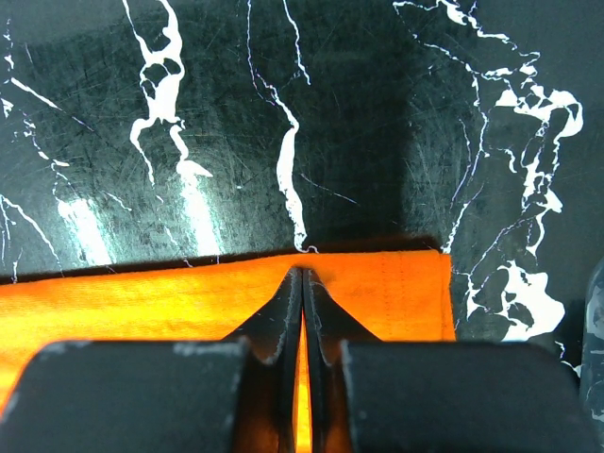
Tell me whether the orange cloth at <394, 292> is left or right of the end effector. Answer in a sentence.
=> The orange cloth at <394, 292> is positioned to the gripper's right.
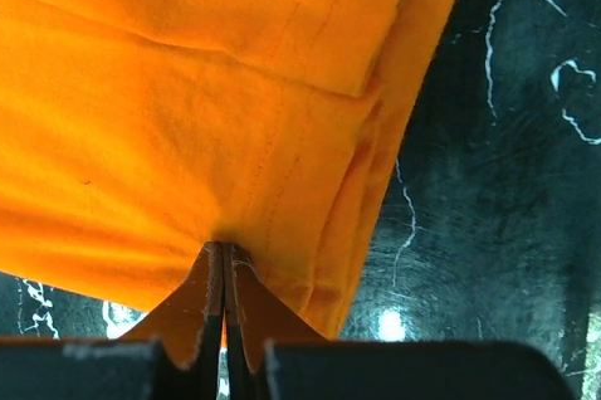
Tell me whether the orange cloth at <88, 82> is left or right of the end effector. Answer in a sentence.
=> The orange cloth at <88, 82> is positioned to the gripper's left.
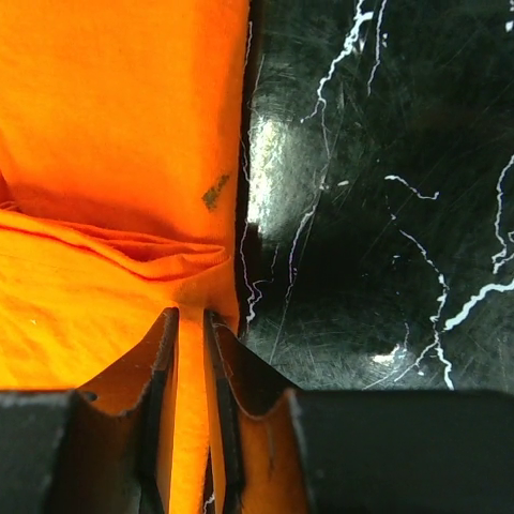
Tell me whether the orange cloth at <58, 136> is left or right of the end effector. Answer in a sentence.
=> The orange cloth at <58, 136> is positioned to the gripper's left.
